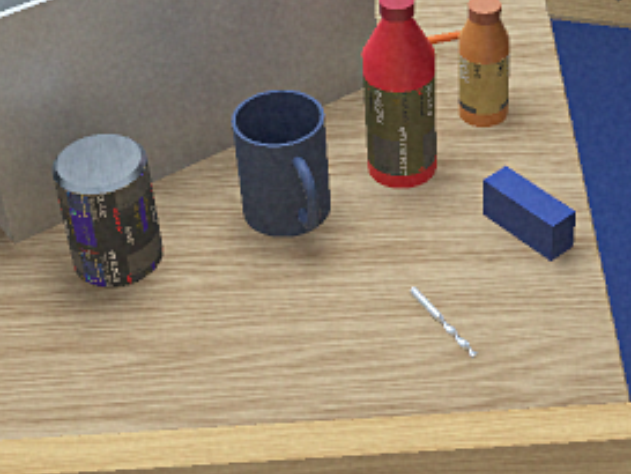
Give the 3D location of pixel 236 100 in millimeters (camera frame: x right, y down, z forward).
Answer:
(-71, -125, 1320)

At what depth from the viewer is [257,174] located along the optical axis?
1212 mm

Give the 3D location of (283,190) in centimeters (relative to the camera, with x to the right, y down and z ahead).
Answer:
(-2.6, -3.9, 121.8)

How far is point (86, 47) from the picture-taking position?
1.20 meters

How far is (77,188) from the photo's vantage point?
1151 millimetres

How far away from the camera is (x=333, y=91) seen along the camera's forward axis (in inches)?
54.45

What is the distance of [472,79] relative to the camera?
4.308 ft

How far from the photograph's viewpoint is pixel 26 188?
124.4cm

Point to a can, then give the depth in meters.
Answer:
[109, 209], 1.161 meters

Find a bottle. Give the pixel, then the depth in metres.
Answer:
[401, 95], 1.219 metres

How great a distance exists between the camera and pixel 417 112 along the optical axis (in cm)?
123.5

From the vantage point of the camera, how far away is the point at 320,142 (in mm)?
1208
